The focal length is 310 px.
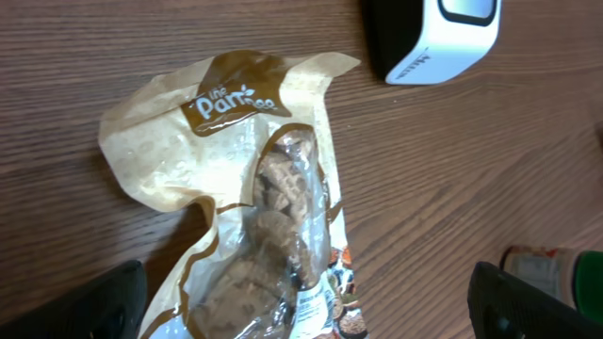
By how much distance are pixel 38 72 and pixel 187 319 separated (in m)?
0.174

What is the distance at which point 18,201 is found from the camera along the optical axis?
15.1 centimetres

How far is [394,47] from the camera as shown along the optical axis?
240 mm

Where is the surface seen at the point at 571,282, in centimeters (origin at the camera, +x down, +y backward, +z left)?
(9.6, -25.7, -22.8)

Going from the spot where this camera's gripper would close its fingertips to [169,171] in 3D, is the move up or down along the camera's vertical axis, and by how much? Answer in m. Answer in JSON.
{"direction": "up", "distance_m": 0.033}

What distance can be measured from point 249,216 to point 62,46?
0.460 ft

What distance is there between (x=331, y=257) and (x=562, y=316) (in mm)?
156

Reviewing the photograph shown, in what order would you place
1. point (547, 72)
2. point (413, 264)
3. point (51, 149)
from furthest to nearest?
1. point (547, 72)
2. point (413, 264)
3. point (51, 149)

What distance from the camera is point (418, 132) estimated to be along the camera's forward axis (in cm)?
28.5

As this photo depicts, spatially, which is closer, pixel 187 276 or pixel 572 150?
pixel 187 276

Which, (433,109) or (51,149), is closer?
(51,149)

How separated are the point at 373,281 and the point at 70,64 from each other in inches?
9.70

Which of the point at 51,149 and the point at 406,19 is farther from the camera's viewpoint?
the point at 406,19

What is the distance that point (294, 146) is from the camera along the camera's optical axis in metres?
0.186

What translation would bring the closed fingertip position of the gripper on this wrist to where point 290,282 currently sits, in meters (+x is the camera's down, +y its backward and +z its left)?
(0.026, -0.066, 0.005)

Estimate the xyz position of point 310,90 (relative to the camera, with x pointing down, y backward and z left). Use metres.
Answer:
(-0.057, -0.220, -0.006)

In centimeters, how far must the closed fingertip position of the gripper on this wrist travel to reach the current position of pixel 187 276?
7.3

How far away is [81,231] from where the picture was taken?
16.1 cm

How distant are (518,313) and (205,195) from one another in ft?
0.462

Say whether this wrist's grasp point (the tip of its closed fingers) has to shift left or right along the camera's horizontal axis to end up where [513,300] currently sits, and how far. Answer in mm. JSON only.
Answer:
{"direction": "right", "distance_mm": 52}

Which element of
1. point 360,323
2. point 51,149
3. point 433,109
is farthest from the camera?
point 433,109

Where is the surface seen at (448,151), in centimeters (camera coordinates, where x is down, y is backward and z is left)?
(-1.9, -30.1, -14.5)

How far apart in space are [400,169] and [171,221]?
0.189 m

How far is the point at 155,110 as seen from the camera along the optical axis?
0.458ft

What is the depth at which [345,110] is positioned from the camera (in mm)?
250

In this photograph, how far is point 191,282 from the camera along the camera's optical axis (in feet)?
0.481

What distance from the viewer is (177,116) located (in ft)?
0.508
